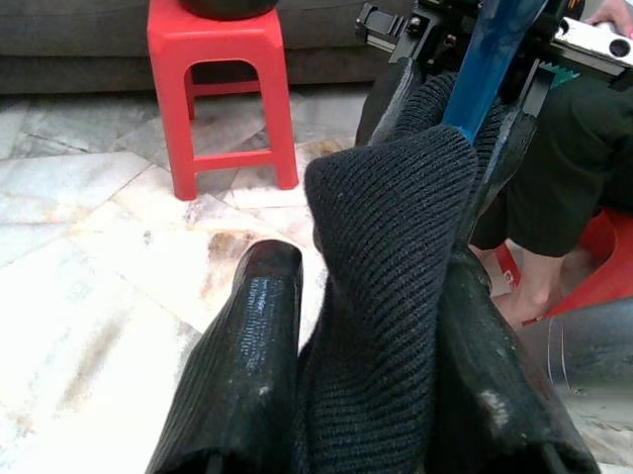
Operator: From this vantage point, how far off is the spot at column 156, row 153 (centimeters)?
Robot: 117.2 centimetres, roughly.
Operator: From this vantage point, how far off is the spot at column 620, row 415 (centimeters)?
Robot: 29.8 centimetres, roughly.
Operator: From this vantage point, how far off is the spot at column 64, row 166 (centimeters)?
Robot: 112.3 centimetres, roughly.
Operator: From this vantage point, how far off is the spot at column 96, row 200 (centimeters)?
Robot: 106.1 centimetres, roughly.
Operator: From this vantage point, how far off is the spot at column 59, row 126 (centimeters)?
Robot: 121.2 centimetres, roughly.
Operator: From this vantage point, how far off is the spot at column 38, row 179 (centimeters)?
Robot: 109.2 centimetres, roughly.
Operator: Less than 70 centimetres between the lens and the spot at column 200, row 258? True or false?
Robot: False
